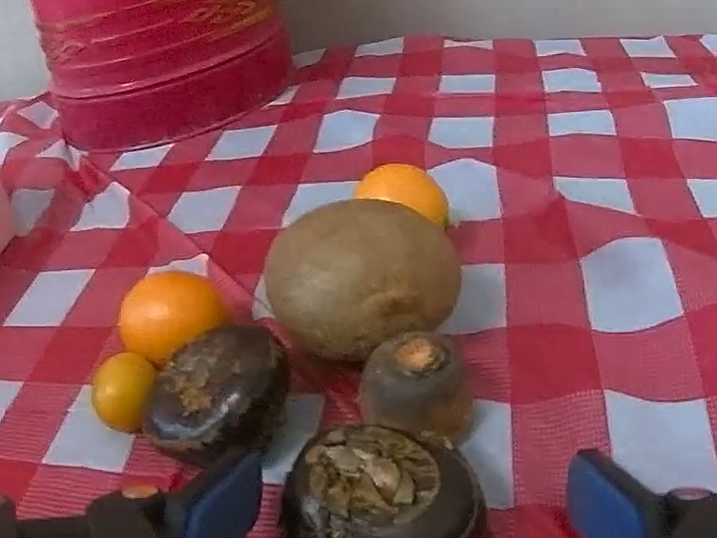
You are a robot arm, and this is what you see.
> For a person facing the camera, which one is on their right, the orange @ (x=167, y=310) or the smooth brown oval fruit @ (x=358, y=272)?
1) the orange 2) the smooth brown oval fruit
1
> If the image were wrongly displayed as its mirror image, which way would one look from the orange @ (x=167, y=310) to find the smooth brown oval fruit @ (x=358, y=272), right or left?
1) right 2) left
2
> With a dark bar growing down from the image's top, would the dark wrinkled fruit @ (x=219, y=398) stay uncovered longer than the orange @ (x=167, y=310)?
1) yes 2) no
1
